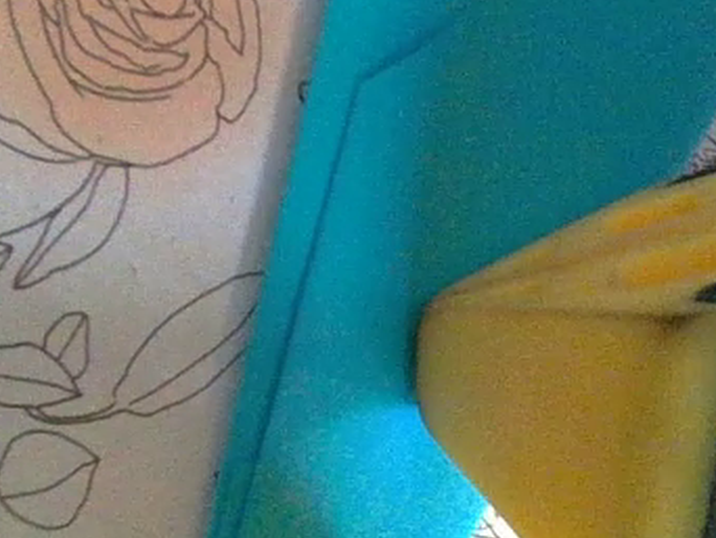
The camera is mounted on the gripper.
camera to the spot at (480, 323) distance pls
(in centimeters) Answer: Around 8.2 centimeters
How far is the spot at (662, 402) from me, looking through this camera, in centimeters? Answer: Around 6.4 centimeters
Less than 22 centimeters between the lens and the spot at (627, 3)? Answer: Yes
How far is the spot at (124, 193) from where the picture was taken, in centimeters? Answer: Around 7.4 centimeters
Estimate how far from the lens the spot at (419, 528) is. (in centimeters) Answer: Around 9.6 centimeters
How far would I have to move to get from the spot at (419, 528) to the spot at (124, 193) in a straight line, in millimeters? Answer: Around 52 millimeters
